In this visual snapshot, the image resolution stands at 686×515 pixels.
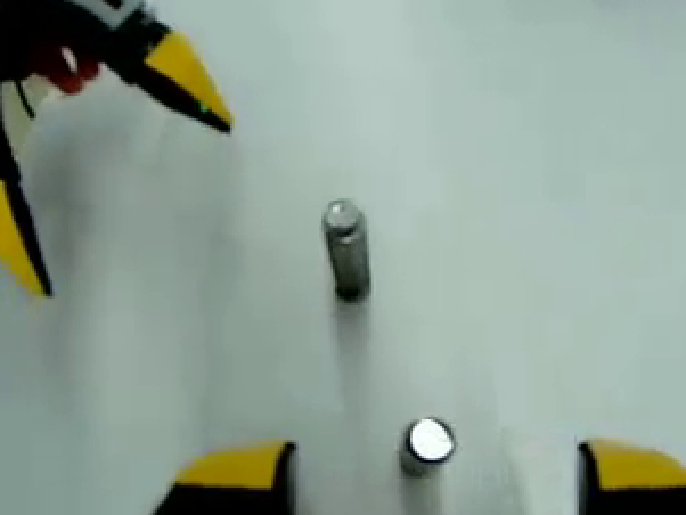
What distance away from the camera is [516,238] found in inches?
8.58

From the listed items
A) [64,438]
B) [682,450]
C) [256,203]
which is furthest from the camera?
[256,203]

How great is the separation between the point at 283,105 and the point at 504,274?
16.0 centimetres

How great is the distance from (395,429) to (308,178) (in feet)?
0.43

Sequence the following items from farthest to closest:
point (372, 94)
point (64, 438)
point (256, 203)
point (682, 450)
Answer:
point (372, 94)
point (256, 203)
point (64, 438)
point (682, 450)

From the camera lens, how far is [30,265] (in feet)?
0.58

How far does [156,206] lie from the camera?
244 mm

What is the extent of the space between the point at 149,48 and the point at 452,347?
17.8cm

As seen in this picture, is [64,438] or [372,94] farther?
[372,94]

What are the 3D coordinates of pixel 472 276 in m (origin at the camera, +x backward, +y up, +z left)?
(-0.210, -0.009, -0.058)

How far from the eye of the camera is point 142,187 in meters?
0.25

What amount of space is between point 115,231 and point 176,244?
0.135 ft

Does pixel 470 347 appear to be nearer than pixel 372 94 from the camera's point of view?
Yes

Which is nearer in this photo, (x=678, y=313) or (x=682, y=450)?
(x=682, y=450)

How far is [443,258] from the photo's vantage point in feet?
0.71

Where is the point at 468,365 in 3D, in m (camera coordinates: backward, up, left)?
(-0.191, -0.045, -0.051)

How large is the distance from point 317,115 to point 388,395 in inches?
6.38

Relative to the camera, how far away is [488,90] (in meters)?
0.27

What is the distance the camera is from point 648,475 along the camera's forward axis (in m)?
0.07

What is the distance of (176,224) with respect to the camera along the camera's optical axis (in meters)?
0.24

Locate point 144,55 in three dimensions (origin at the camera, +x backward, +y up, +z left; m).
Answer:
(-0.174, 0.079, 0.085)

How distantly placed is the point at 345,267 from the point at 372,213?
0.06 metres

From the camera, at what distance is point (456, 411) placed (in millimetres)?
182
